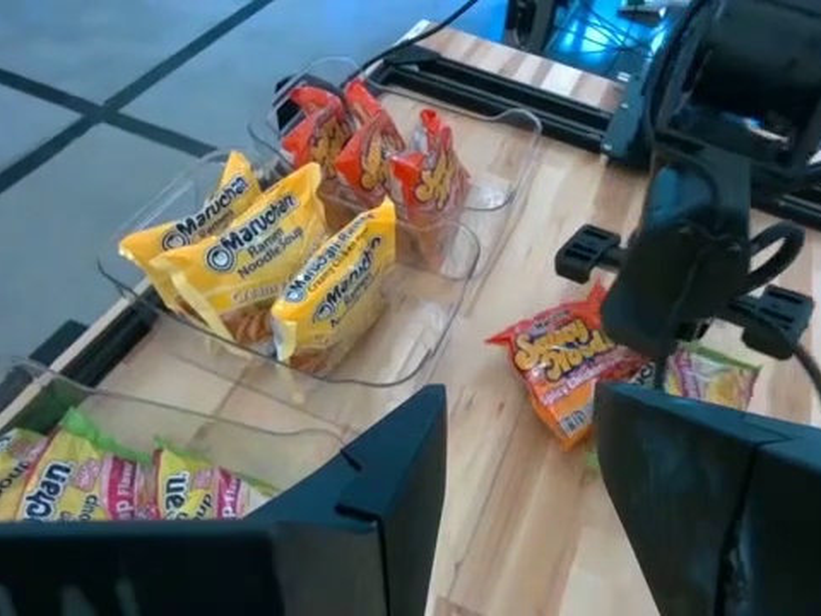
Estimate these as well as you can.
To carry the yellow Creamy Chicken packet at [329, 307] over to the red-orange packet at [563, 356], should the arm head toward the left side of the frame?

No

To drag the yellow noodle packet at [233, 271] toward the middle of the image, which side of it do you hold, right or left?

Right

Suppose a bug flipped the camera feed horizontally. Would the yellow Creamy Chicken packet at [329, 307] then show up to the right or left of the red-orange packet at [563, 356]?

Right

